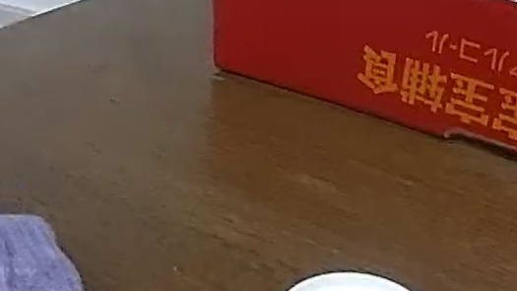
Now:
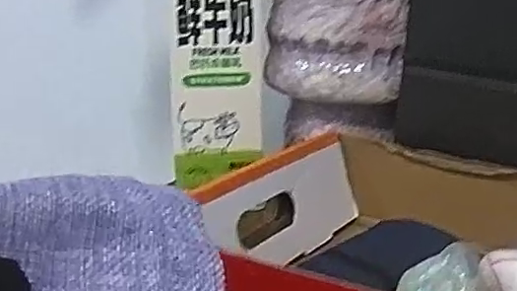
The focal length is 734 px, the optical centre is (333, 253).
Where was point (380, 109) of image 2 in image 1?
out of view
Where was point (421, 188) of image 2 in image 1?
out of view
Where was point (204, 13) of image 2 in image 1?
out of view
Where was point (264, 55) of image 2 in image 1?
out of view
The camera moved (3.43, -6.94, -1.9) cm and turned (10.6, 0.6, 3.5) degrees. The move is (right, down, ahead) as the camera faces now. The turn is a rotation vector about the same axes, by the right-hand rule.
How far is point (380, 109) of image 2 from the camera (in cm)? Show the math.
Same point in image 1: out of view, so can't triangulate
Depth: about 54.4 cm
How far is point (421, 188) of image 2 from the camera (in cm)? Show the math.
Same point in image 1: out of view, so can't triangulate
Depth: about 52.2 cm
